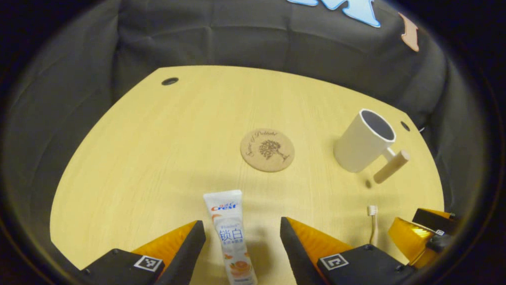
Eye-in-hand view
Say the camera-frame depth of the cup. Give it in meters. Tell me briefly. Somewhere near 0.196 metres.
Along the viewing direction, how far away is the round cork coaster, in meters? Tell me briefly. Roughly 0.282 metres.
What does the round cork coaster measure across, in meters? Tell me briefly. That'd be about 0.095 metres.
